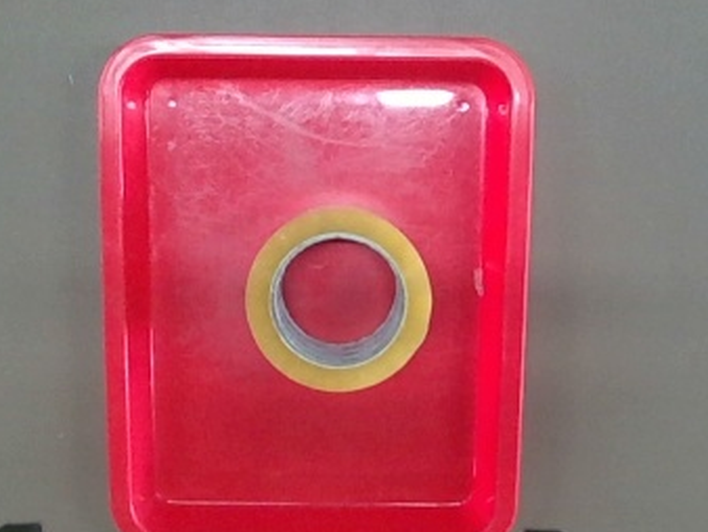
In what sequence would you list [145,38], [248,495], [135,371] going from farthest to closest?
[248,495] → [135,371] → [145,38]

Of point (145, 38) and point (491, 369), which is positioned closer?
point (145, 38)

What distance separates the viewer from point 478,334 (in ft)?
1.773

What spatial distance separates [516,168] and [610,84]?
3.38 inches

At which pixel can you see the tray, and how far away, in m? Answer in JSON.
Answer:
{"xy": [133, 294], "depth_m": 0.515}

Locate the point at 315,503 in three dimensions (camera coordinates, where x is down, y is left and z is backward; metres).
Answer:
(0.162, 0.027, -0.555)

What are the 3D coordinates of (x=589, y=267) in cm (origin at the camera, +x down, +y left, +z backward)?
(0.1, -15.5, -53.7)

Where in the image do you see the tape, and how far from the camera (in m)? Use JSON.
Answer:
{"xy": [340, 300], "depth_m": 0.537}

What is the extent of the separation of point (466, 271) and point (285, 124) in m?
0.151

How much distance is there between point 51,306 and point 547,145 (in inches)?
13.50

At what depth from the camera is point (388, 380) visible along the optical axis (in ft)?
1.787

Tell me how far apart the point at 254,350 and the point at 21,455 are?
0.177 meters

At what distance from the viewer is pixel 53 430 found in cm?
54.8

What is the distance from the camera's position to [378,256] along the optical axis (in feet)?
1.749

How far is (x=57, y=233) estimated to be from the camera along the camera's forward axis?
52.9cm

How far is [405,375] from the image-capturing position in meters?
0.544

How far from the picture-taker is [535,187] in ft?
1.732

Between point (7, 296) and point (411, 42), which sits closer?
point (411, 42)

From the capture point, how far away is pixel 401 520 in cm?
54.5
